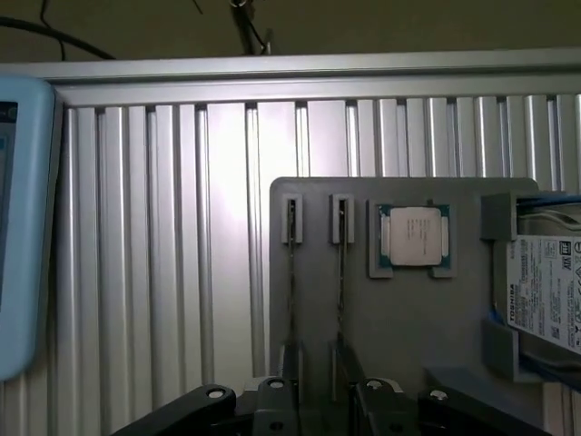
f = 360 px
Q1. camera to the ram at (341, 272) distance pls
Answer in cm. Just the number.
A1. 25.6

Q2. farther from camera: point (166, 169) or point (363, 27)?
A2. point (363, 27)

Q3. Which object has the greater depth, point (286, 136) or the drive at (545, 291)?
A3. point (286, 136)

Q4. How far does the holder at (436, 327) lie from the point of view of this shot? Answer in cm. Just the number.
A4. 26.9

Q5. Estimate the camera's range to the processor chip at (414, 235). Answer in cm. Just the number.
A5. 25.8

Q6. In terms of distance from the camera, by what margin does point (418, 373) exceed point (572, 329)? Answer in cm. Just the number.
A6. 7.8

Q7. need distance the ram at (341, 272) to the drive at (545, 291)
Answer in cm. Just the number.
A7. 12.4

